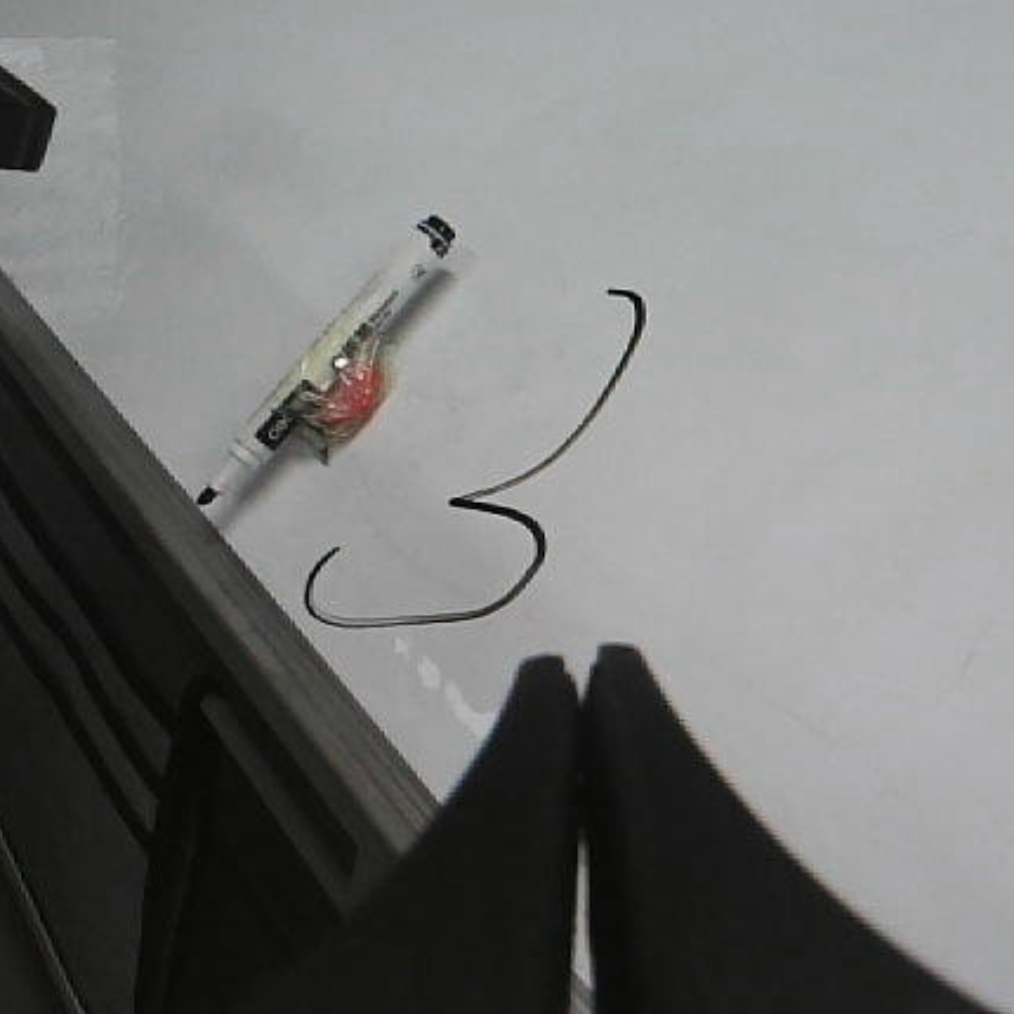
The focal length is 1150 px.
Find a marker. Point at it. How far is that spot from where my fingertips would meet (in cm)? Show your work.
Where the fingertips would meet: pixel (593, 736), depth ≈ 11.7 cm
Marker: pixel (392, 288), depth ≈ 43.7 cm
Ahead = object depth - fingertip depth = 43.7 - 11.7 = 32.0 cm
Right of the fingertips ≈ -7.4 cm
Down from the fingertips ≈ -8.3 cm
Total distance = √(ahead² + right² + down²) = √(32.0² + (-7.4)² + (-8.3)²) = 33.9 cm
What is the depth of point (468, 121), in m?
0.511
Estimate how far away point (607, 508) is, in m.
0.379
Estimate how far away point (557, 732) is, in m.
0.093
